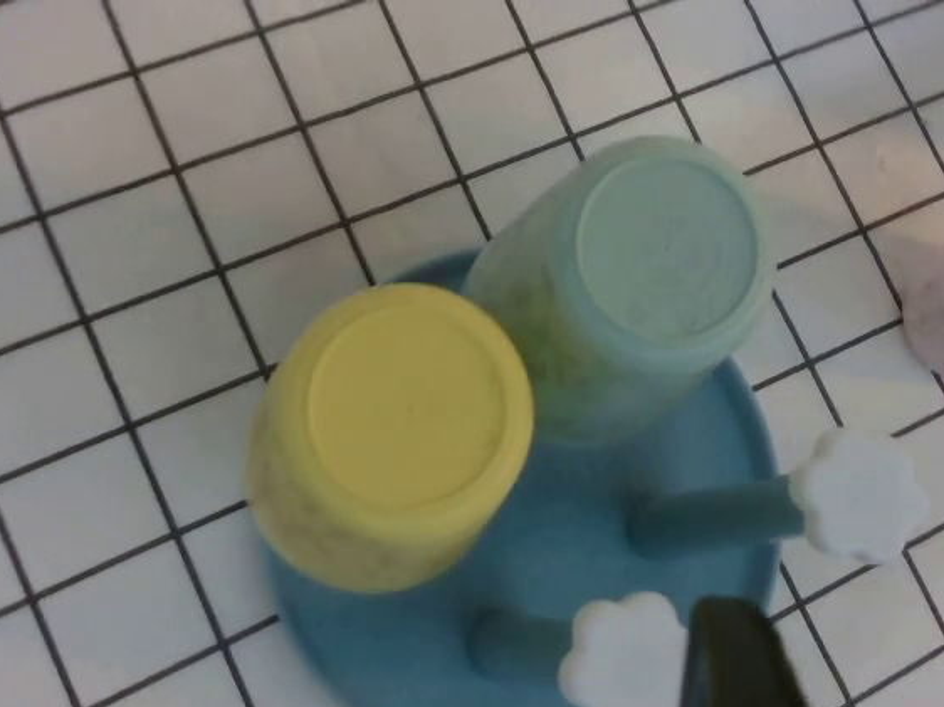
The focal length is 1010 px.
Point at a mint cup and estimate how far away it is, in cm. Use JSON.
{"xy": [642, 286], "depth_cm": 23.5}
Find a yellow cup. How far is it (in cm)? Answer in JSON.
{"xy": [398, 422], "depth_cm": 22.6}
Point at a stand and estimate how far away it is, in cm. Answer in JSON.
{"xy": [718, 444], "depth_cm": 38.6}
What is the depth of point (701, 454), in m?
0.38
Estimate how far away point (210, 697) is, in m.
0.35
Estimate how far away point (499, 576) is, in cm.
36.4
